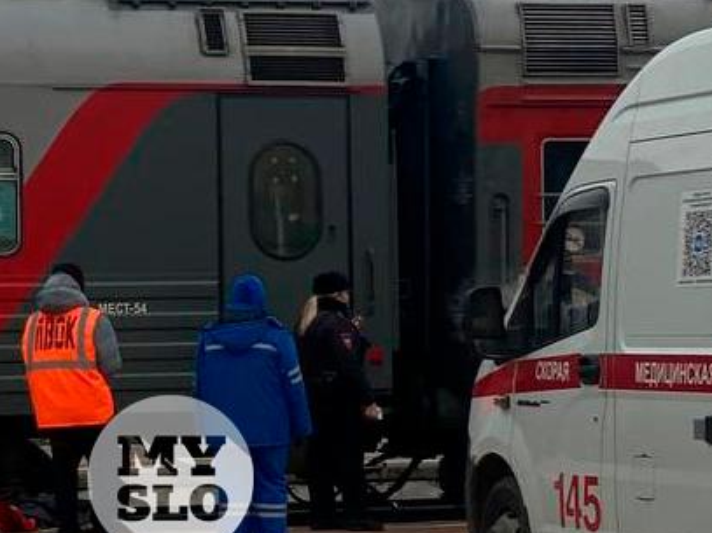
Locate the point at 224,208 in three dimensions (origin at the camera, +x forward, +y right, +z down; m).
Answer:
(17.66, -0.89, -0.39)

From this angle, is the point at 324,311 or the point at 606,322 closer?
the point at 606,322

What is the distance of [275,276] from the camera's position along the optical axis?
58.3ft

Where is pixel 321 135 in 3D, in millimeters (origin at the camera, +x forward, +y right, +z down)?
(17905, -240, -898)

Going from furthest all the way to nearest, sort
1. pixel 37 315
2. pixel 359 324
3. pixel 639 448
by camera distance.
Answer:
pixel 359 324 > pixel 37 315 > pixel 639 448

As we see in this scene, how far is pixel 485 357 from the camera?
1251cm

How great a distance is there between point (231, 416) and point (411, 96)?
4.36m

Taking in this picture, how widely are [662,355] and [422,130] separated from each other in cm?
795

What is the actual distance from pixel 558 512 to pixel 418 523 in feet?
21.8

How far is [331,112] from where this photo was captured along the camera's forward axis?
18.0 meters

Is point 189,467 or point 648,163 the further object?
point 189,467

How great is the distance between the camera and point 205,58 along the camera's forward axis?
1773cm

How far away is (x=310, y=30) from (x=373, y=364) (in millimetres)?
2349

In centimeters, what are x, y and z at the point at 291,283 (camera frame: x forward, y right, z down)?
(1781, -44, 12)

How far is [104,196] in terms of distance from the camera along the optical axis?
17.4 m

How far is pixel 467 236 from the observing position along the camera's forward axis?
18.2 metres

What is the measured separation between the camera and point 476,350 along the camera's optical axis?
12536mm

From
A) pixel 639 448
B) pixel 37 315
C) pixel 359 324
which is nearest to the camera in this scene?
pixel 639 448

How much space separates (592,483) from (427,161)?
7.35 meters

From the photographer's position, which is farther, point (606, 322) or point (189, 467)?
point (189, 467)

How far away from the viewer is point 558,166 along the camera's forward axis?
1813cm

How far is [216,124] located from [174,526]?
339cm

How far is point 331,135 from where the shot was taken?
58.8ft
